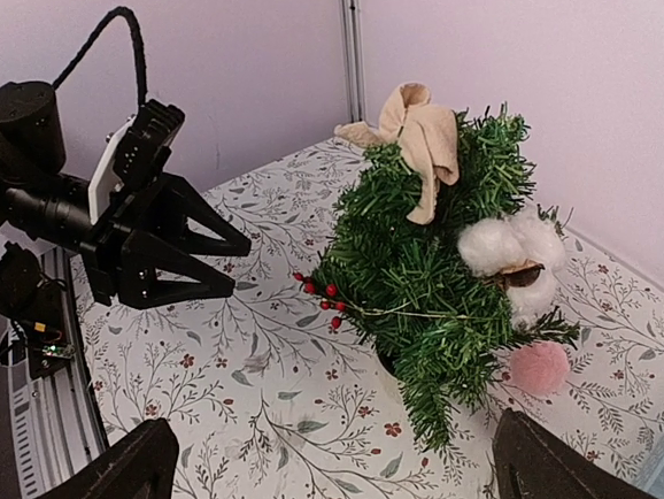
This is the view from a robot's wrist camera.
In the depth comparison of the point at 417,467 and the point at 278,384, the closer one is the point at 417,467.
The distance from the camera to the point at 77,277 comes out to 0.576 meters.
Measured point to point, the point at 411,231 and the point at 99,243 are 0.205 meters apart.
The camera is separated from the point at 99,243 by 0.221 meters.
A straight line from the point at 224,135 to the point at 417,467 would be 0.691 meters long.
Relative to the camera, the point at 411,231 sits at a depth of 0.255 meters.
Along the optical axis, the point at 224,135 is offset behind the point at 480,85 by 0.161 meters.
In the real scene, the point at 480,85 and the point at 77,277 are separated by 0.771 meters, point to point.
